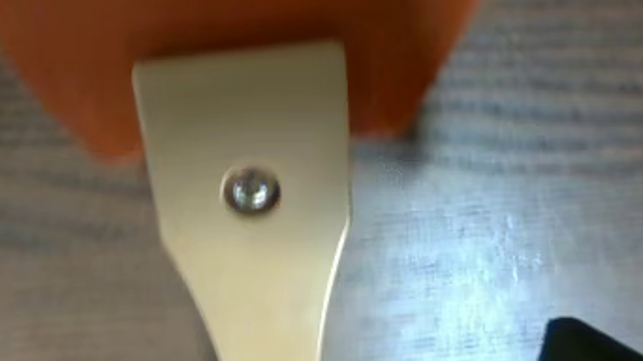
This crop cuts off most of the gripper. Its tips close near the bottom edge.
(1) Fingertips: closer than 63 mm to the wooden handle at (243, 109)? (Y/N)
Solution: Y
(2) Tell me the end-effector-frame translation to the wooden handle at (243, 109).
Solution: 1 mm to the left, 32 mm up and 20 mm forward
